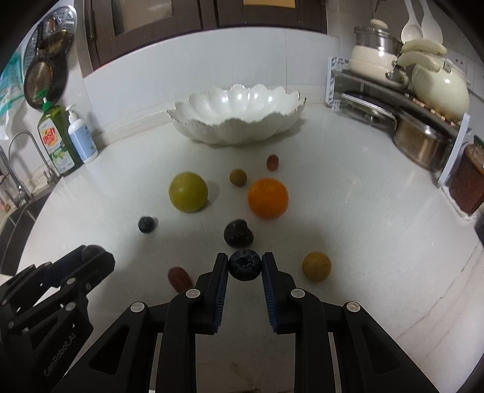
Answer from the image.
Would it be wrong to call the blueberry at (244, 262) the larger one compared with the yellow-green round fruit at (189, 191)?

Yes.

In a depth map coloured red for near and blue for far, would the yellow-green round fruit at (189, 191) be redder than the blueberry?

No.

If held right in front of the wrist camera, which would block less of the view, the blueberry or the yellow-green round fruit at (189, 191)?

The blueberry.

